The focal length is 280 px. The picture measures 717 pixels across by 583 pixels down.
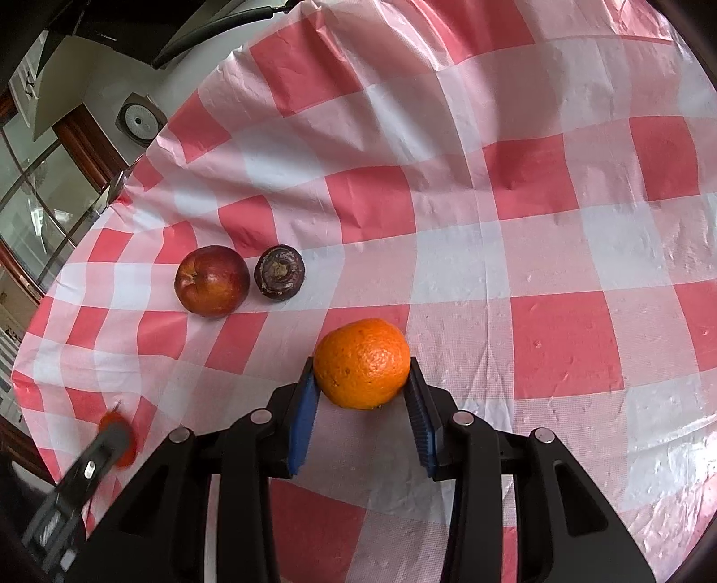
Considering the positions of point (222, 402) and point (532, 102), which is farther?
point (222, 402)

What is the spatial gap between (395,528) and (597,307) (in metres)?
0.141

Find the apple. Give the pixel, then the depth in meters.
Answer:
[212,280], 0.193 meters

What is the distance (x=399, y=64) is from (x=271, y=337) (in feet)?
0.624

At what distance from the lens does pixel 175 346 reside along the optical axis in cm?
23.9

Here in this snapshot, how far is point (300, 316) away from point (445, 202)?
12.7 centimetres

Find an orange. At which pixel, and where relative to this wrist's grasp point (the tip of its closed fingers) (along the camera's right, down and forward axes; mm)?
(362,363), offset (-1, -13, -34)

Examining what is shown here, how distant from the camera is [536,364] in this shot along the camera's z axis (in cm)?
10.4

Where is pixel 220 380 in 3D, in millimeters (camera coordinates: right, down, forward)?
(-107, 64, 184)

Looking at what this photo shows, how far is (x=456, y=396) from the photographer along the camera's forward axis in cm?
11.3

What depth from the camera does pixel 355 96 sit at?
0.404ft

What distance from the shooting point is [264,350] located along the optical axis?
18.4cm

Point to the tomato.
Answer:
(130,454)

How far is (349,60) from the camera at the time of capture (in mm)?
104

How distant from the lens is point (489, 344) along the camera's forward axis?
0.398 feet

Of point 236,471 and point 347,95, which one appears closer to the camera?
point 236,471

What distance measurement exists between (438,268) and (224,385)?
0.171m

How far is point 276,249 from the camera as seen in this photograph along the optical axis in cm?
20.3

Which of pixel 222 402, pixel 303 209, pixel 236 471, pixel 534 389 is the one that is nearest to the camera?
pixel 236 471

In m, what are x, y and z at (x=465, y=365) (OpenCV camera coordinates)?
(0.049, 0.032, 0.121)
